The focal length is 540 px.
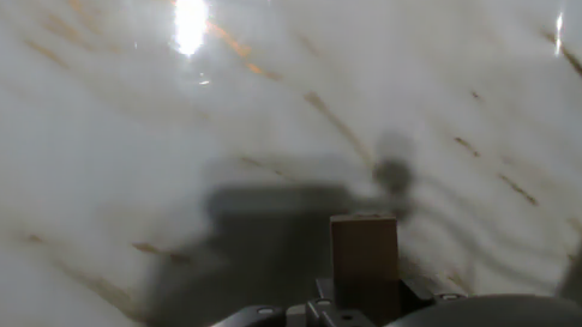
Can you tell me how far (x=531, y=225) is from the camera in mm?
416

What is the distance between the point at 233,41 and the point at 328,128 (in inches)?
3.48

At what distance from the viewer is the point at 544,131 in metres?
0.407

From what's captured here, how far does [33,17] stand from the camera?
0.339m

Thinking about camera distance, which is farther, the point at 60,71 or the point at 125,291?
the point at 125,291

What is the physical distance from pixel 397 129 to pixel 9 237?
275 mm

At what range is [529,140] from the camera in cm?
40.6

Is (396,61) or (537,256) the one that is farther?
(537,256)

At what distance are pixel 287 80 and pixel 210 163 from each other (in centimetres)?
7.8

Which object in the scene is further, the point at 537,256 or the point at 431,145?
the point at 537,256

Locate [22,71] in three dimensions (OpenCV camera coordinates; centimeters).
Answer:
(-17.1, -5.9, 34.3)

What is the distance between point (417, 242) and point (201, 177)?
165mm

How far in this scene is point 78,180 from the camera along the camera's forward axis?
0.358 metres

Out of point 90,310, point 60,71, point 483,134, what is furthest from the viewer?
point 483,134

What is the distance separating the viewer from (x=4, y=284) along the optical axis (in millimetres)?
360

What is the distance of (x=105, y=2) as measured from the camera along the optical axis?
34.5cm

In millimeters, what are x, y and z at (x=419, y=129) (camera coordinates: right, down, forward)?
(92, -24, 392)

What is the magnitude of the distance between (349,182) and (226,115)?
10.0 centimetres

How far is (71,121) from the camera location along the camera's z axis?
0.352m

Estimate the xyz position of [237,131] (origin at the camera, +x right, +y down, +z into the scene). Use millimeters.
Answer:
(-37, -22, 371)

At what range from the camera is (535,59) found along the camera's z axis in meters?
0.399

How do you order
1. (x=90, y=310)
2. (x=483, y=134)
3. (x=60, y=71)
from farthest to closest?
1. (x=483, y=134)
2. (x=90, y=310)
3. (x=60, y=71)

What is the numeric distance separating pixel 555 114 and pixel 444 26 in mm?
107
